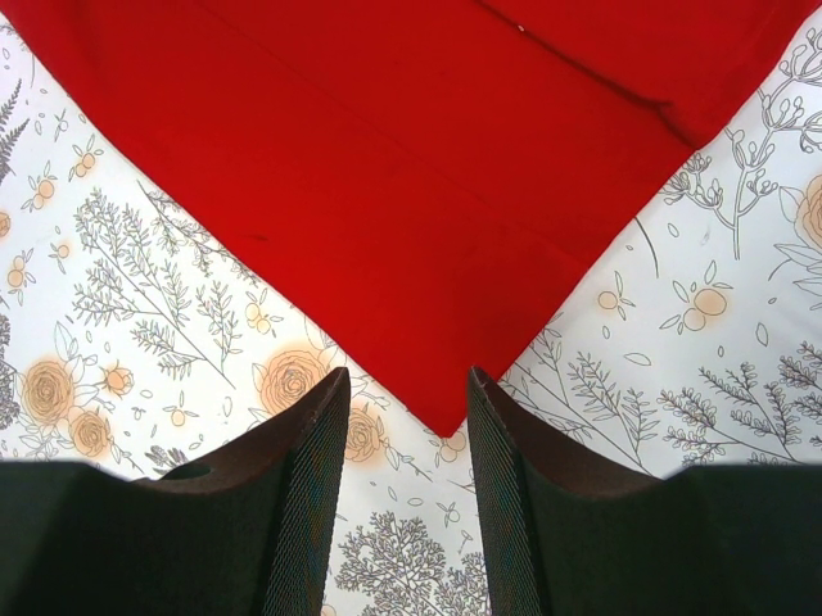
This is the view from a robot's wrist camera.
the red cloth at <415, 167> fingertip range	13.7 centimetres
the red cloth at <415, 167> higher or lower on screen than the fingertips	higher
